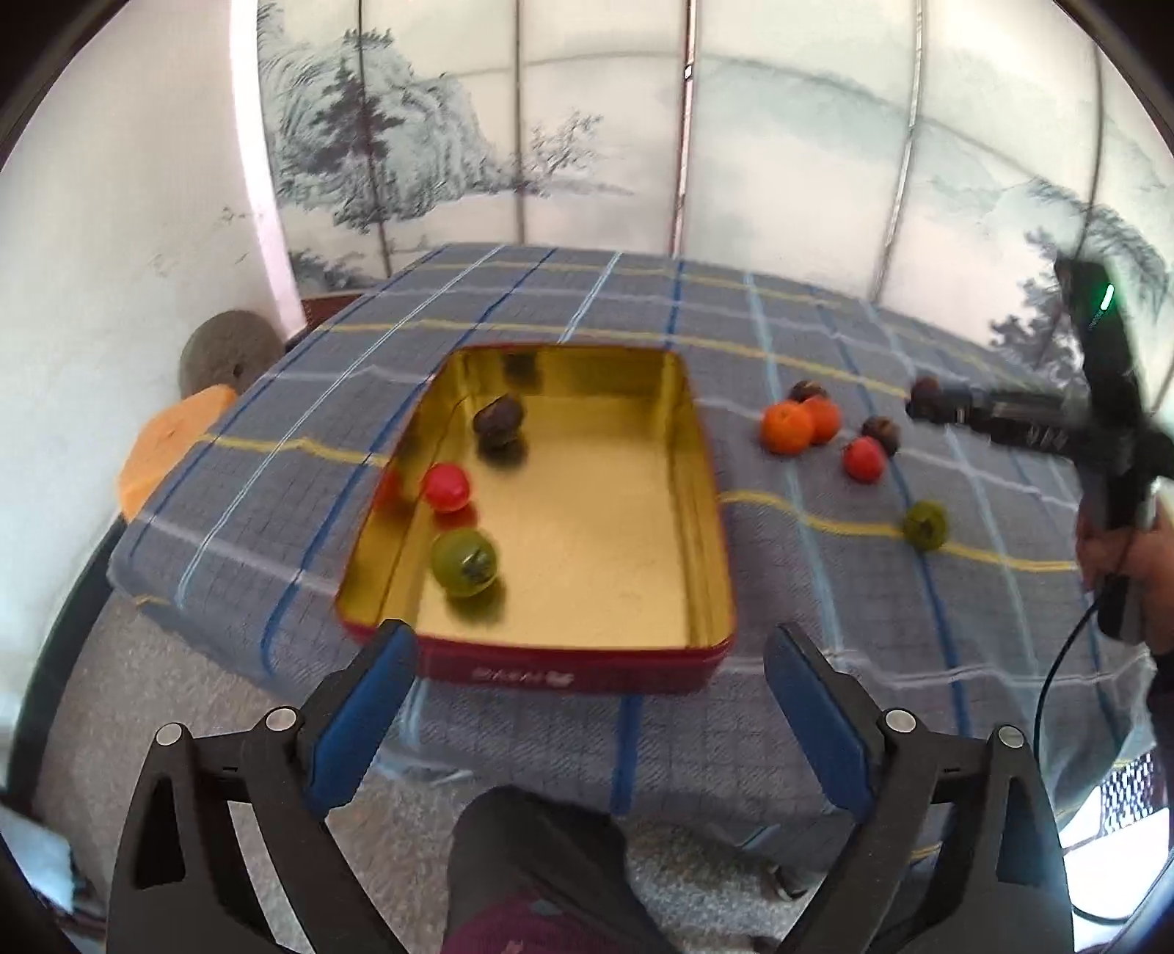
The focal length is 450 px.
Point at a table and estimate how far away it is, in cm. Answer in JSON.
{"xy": [558, 307], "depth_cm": 48.7}
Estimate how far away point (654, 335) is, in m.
0.442
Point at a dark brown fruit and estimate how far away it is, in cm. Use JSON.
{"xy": [500, 420], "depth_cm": 30.1}
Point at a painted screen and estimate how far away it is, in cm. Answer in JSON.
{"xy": [588, 132], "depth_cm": 81.7}
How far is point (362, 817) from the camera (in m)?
0.593
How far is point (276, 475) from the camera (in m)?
0.297
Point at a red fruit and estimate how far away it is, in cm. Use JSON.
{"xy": [446, 486], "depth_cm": 25.7}
